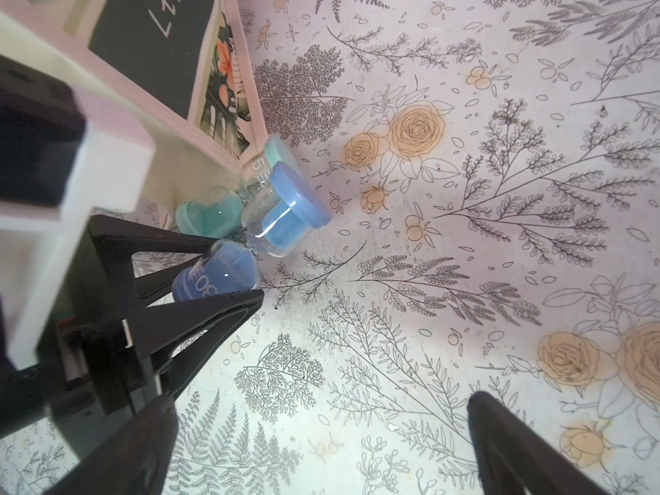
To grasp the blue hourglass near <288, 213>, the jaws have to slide left.
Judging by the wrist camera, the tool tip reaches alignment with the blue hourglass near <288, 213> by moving up.
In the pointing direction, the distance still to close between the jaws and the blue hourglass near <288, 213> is 12 cm.
